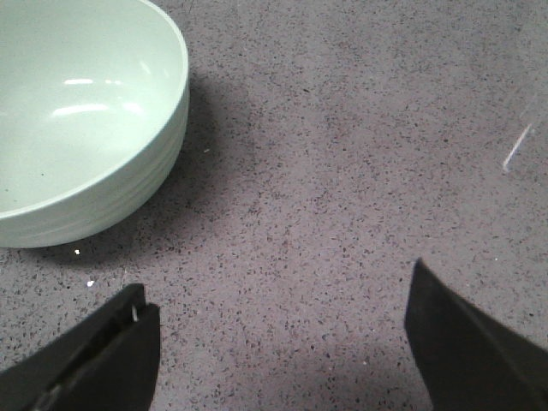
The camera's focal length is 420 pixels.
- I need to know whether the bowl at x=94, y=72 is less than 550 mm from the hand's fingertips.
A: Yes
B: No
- A
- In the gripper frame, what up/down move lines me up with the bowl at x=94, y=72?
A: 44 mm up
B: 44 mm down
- A
